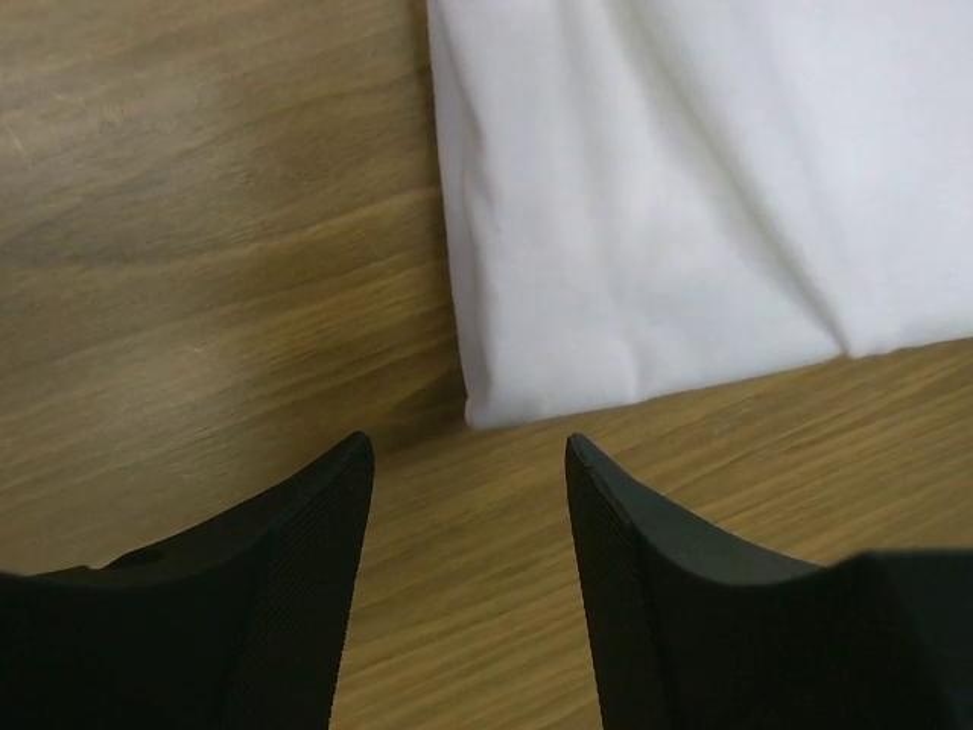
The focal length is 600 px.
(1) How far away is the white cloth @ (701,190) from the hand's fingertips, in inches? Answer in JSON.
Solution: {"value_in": 3.5}
